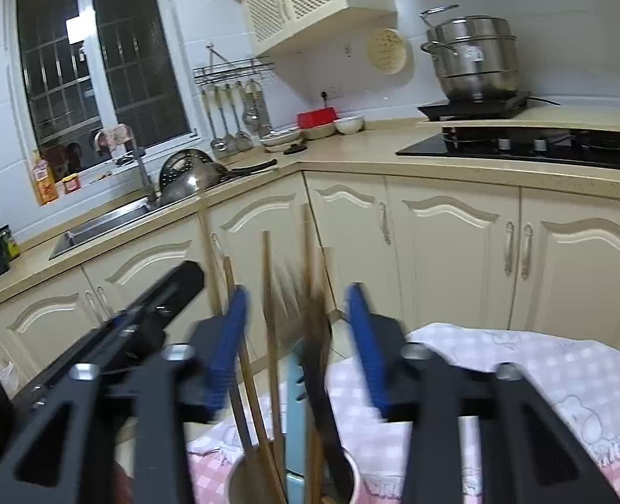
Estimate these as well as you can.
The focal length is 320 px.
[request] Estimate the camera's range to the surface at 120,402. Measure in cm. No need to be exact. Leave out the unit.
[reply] 7
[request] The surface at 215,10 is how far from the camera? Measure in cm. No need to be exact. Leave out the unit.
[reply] 131
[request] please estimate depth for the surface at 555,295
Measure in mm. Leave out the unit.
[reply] 593
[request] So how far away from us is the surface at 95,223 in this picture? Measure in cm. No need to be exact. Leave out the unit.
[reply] 115
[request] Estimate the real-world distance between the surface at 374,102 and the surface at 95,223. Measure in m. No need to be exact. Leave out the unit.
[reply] 1.44
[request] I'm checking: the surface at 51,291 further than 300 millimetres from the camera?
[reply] yes
